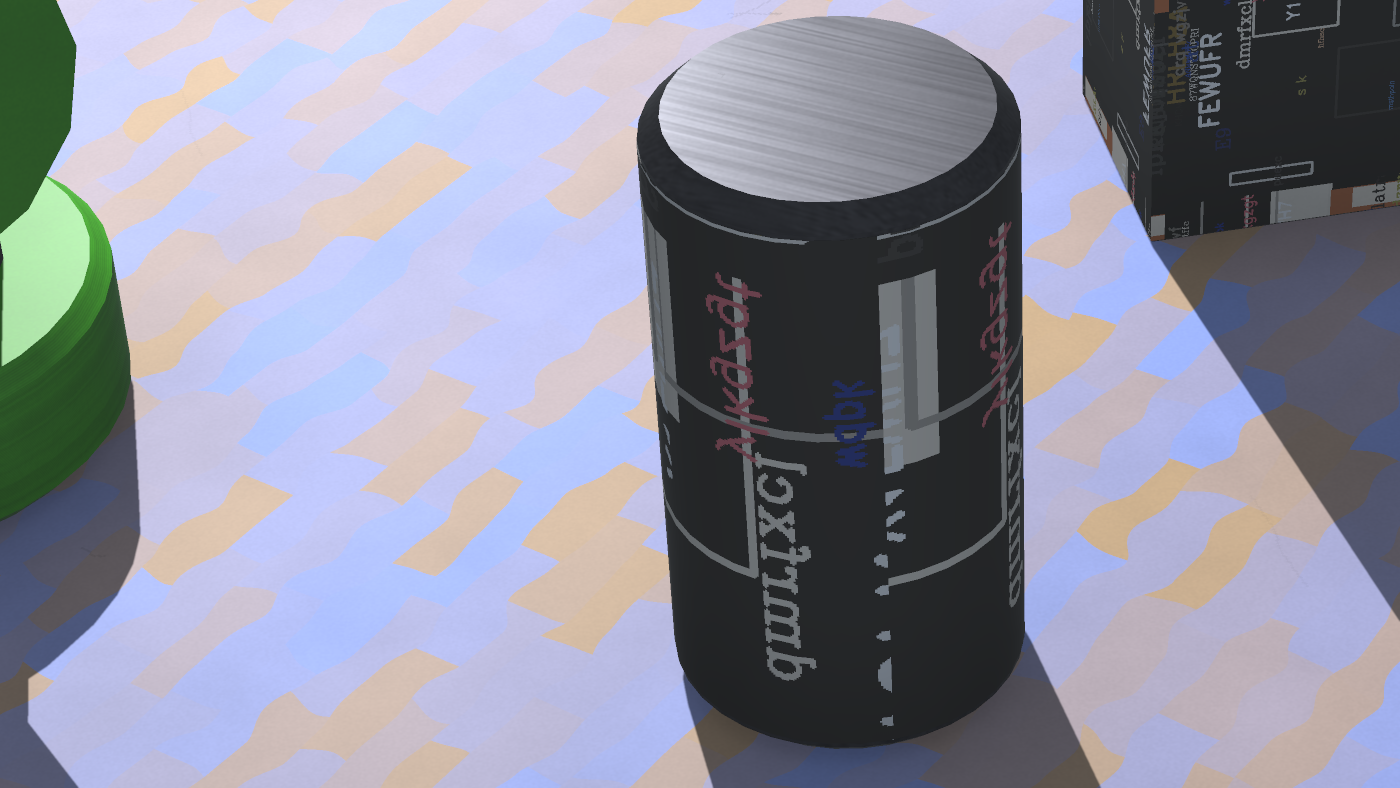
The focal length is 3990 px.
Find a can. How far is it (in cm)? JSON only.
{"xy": [839, 376], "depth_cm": 67.7}
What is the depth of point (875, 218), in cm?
66.0
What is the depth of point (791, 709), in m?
0.725
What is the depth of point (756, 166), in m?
0.669
